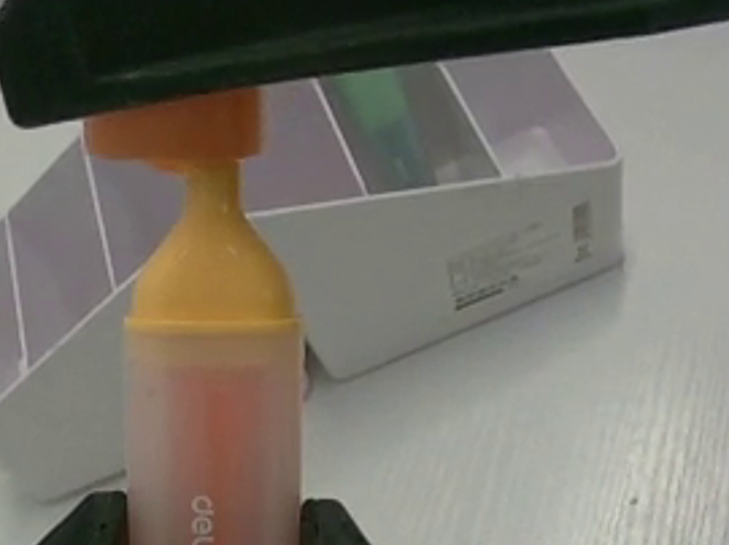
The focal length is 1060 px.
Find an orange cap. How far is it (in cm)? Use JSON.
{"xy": [211, 128], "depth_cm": 12.9}
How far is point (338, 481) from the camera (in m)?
0.46
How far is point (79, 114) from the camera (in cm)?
12.3
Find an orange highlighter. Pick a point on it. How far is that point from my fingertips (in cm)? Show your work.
Where the fingertips would meet: at (211, 520), depth ≈ 14.9 cm
Orange highlighter: at (211, 325), depth ≈ 13.4 cm
Ahead = object depth − fingertip depth = 13.4 − 14.9 = -1.5 cm
Right of the fingertips ≈ 0.1 cm
Down from the fingertips ≈ -2.6 cm
Straight-line distance = √(ahead² + right² + down²) = √((-1.5)² + 0.1² + (-2.6)²) = 3.0 cm
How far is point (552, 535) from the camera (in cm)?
41.5
